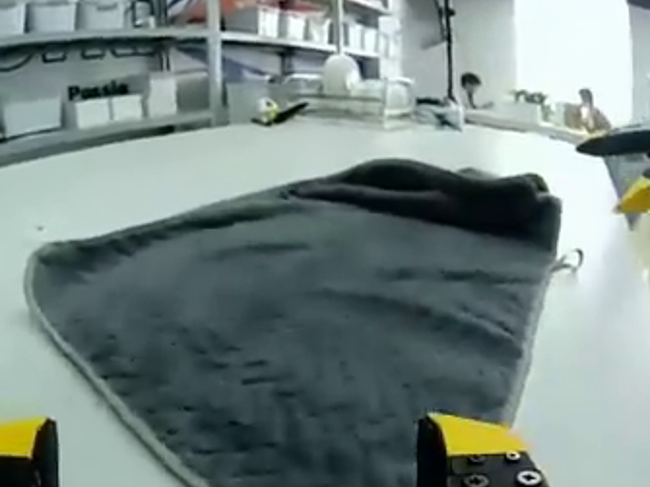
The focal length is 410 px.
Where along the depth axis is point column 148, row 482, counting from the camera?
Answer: approx. 13.8 cm
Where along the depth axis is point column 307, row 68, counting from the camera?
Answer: approx. 402.4 cm
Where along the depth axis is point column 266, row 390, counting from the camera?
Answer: approx. 19.3 cm
